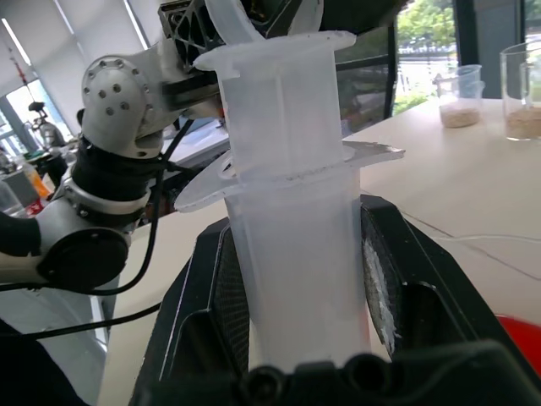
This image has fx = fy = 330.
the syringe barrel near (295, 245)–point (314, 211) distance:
0.9 cm
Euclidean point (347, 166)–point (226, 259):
3.5 cm
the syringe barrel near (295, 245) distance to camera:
7.7 cm
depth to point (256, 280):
8.1 cm
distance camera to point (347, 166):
7.6 cm
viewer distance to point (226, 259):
7.5 cm
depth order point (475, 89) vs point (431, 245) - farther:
Point (475, 89)
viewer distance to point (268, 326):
8.5 cm
